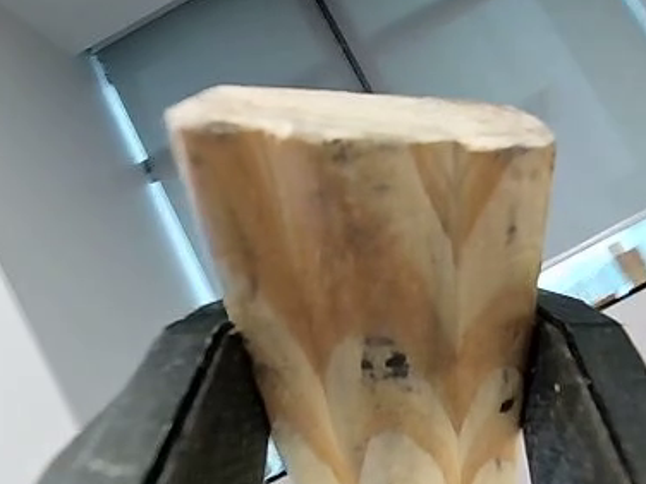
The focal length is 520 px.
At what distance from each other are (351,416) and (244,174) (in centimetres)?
3.8

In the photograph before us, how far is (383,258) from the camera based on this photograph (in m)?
0.06

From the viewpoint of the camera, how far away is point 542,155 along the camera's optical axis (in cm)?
6.2

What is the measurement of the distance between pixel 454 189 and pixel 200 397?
0.04 meters

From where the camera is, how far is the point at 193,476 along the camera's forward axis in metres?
0.06

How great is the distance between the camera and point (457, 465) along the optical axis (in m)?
0.08

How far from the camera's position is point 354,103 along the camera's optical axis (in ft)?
0.24

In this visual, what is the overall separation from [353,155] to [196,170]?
0.065 ft

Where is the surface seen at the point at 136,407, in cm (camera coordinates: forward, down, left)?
(6.3, 2.0, 2.2)

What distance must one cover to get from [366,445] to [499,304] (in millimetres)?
30

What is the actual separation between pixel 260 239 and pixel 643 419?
0.05 metres

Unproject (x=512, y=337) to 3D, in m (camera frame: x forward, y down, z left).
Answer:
(0.070, 0.013, -0.027)

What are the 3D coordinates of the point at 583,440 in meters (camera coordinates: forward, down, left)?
(0.058, 0.024, -0.031)

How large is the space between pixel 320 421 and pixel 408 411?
0.54 inches

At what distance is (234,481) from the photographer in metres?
0.07

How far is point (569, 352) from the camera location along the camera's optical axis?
63mm

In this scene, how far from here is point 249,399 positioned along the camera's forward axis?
7.8 cm

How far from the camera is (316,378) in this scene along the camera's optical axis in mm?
73
